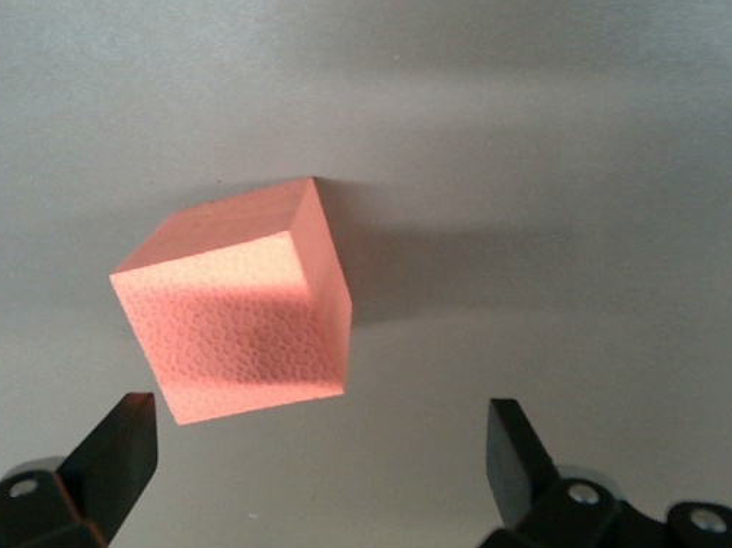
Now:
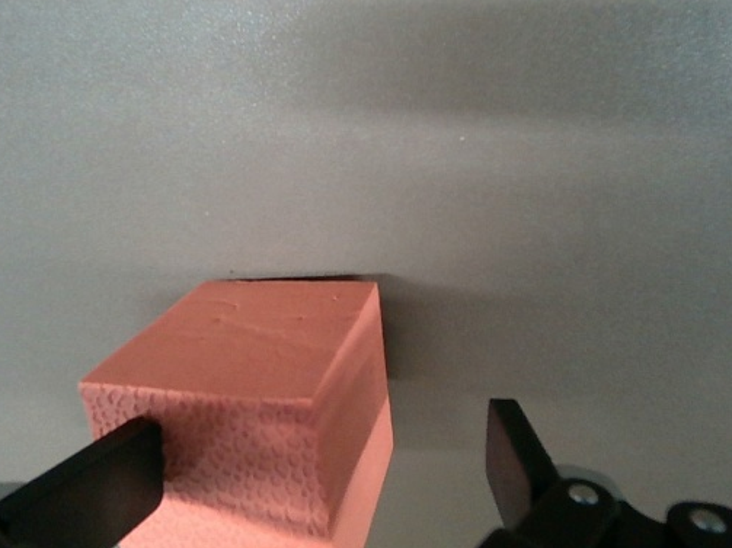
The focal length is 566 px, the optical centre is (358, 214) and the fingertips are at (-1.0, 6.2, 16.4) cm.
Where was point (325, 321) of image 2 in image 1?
[282, 200]
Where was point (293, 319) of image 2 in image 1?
[257, 206]
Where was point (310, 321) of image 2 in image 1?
[271, 203]
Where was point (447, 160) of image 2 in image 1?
[413, 102]
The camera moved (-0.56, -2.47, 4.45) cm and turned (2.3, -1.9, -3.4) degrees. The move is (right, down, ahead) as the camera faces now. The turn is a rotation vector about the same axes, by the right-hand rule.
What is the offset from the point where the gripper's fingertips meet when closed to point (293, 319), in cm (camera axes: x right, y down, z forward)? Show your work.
In image 1: (257, 206)
Lens distortion: small
Without the rotation = (257, 206) rotated by (-2.3, 1.9, 3.4) degrees = (276, 223)
Disparity in y = 223 - 319 = -96 px
Pixels from centre = 223 - 214 = 9 px
Depth = (focal length * move down - pixels from centre * move ahead) / disparity = (566 * (-2.47) - 9 * 4.45) / (-96) = (-1398.02 - 40.05) / (-96) = -1438.07 / (-96) = 15.0 cm
Right of the camera = (x - centre x) * depth / focal length = (293 - 358) * 15.0 / 566 = -1.7 cm
Down from the camera = (y - centre y) * depth / focal length = (319 - 214) * 15.0 / 566 = 2.8 cm
Offset = (right, down, depth) - fingertips = (-1.7, 2.8, 15.0) - (-1.0, 6.2, 16.4) = (-0.7, -3.4, -1.4) cm
Between the fingers? no
